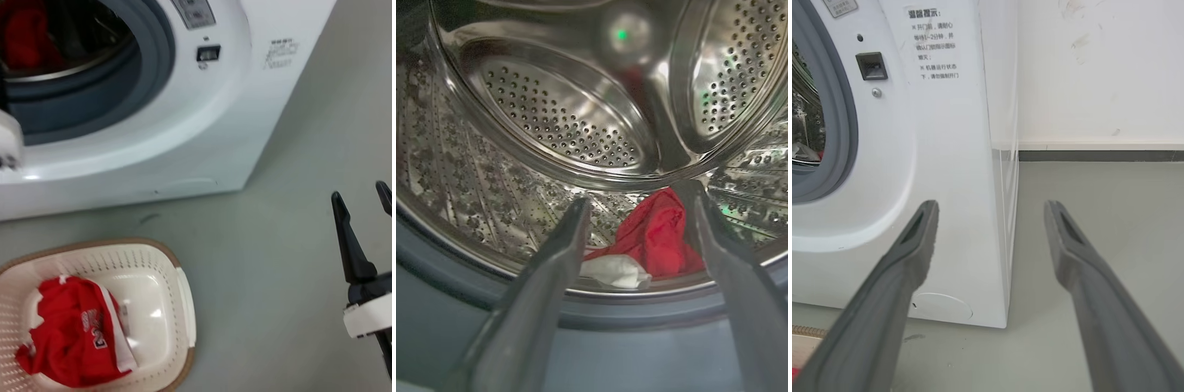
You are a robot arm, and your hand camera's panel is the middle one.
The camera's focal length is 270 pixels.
is the spot at <433, 287> closer than 10 centimeters to the camera
(Y/N)

N

is the spot at <571, 378> closer than 34 centimeters to the camera
(Y/N)

Y

is the spot at <586, 369> closer than 9 centimeters to the camera
(Y/N)

N

is the spot at <695, 321> closer than 50 centimeters to the camera
(Y/N)

Y

is the spot at <625, 341> closer than 35 centimeters to the camera
(Y/N)

Y

is the spot at <698, 319> closer than 16 centimeters to the camera
(Y/N)

N

Quick check: how far is the spot at <647, 327> from the spot at <695, 321>, in centimeters? Tell me briefly.

About 4 centimeters.

